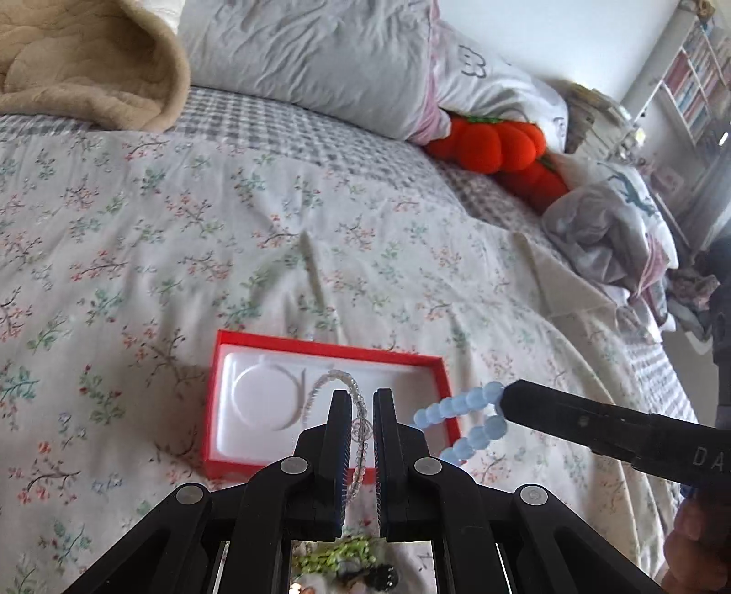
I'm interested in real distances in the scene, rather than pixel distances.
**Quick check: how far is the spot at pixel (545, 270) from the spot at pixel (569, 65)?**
42.4 in.

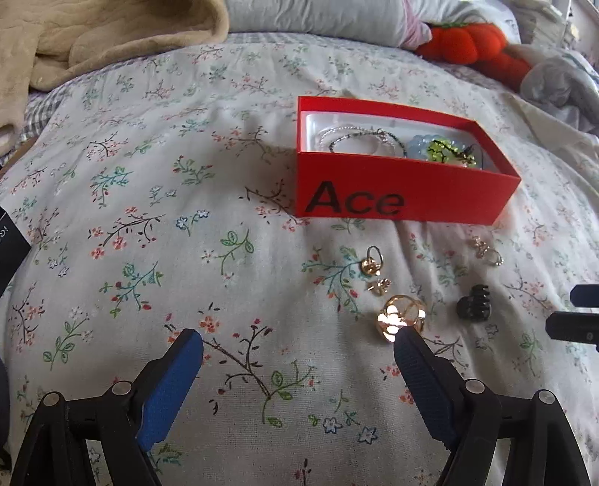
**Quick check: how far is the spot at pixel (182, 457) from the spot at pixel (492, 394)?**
5.1 in.

